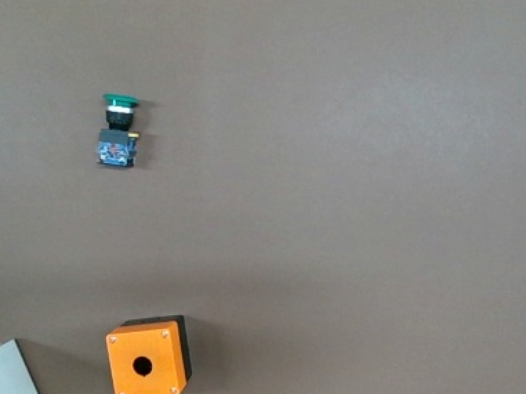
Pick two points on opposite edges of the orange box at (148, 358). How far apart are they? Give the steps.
True span ≈ 8.6 cm
Endpoints: (111, 364), (188, 353)
Span in the image = sqrt((188 - 111)^2 + (364 - 353)^2) = 78 px
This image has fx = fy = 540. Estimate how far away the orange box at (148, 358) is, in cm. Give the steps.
Depth = focal length * true span / span in the image = 540 * 8.6 / 78 = 59.5 cm
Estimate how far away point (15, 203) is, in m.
0.631
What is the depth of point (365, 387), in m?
0.647
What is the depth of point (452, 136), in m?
0.608
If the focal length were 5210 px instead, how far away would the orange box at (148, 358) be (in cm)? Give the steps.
Depth = focal length * true span / span in the image = 5210 * 8.6 / 78 = 574.4 cm
